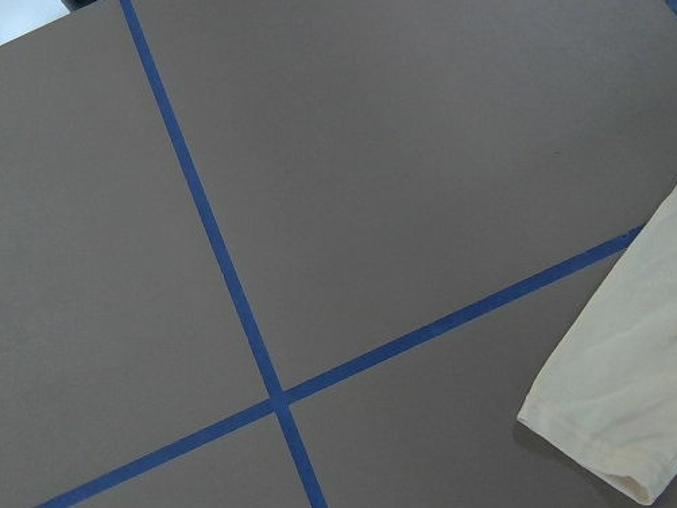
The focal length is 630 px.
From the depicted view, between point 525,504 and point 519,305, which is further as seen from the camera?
point 519,305

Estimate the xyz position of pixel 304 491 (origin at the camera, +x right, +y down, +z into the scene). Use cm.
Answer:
(-2.2, 15.5, 41.3)

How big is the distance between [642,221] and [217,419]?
32.5 centimetres

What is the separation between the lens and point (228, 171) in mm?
490

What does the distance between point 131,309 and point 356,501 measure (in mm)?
212

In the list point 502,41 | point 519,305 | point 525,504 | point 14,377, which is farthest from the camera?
point 502,41

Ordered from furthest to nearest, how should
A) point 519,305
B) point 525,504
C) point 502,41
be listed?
1. point 502,41
2. point 519,305
3. point 525,504

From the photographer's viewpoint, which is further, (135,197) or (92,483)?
(135,197)

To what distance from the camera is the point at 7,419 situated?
0.453 meters

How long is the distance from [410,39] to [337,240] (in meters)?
0.180

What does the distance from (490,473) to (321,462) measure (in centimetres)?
10.9

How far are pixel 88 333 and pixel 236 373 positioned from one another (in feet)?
0.389

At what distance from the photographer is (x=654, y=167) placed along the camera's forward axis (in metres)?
0.448

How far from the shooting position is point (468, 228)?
45.2 centimetres

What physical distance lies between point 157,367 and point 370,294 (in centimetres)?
16.1

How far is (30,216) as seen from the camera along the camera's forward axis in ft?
1.643

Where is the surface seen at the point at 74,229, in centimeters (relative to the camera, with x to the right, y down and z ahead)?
(-20.7, -1.9, 49.2)

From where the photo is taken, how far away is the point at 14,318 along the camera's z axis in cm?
47.6

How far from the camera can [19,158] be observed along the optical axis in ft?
1.700

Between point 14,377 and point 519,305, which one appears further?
point 14,377

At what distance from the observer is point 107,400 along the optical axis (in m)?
0.448

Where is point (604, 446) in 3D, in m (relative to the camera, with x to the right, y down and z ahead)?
(0.166, 0.120, 0.395)

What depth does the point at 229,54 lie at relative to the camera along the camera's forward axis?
0.522m
